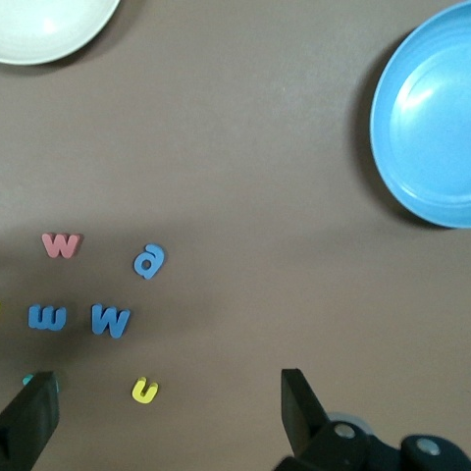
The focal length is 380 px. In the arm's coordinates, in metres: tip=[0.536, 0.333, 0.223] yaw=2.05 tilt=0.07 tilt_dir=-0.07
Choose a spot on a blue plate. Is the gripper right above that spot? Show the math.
Blue plate: at (439, 118)
Spot straight below the gripper: (190, 257)
Offset right in the image ≈ 0.237 m
Offset up in the image ≈ 0.135 m
Image right, in the arm's axes = (cos(yaw), sin(yaw)) = (cos(2.05), sin(2.05)) = (-0.461, 0.887)
Image up, in the arm's axes = (-sin(yaw), cos(yaw)) = (-0.887, -0.461)
Move = offset right × image right + offset up × image up = 0.237 × (-0.461, 0.887) + 0.135 × (-0.887, -0.461) = (-0.229, 0.148) m
Goal = tip + move = (0.536, 0.333) + (-0.229, 0.148) = (0.307, 0.481) m
Distance to move = √((-0.229)² + 0.148²) = 0.273 m
Lined up (within 0.02 m)? 0.273 ≥ 0.02, so no
